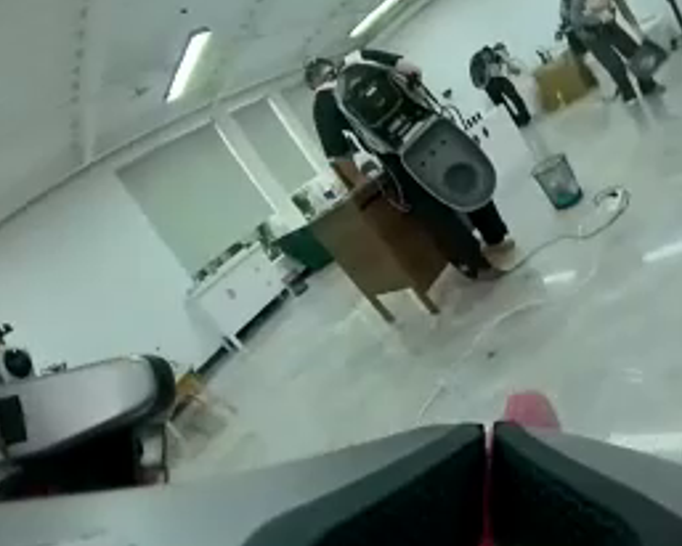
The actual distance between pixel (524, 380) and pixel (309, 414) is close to 1.26m.
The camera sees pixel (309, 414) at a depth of 2.13m.
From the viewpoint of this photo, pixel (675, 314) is 0.88m away.
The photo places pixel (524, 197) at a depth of 2.54m.
